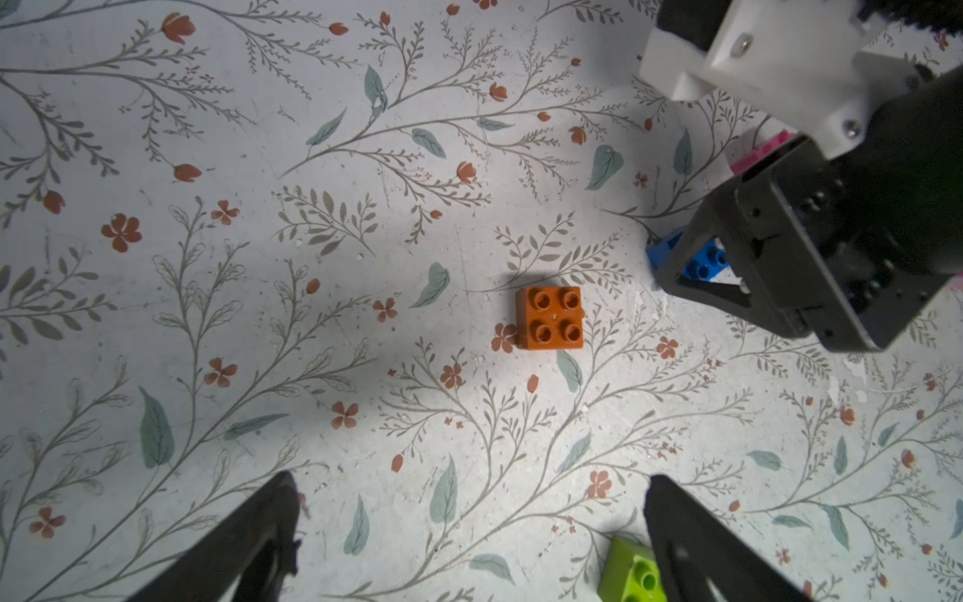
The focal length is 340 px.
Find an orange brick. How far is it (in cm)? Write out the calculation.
Position in the image: (548, 318)
Endpoints: (550, 286), (550, 349)
Size in the image = 349 - 286 = 63 px
Physical size ≈ 3.1 cm
Distance from the camera = focal length · physical size / size in the image = 340 · 3.1 / 63 = 16.7 cm
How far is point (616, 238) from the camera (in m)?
0.212
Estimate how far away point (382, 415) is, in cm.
17.7
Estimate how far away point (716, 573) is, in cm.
6.8
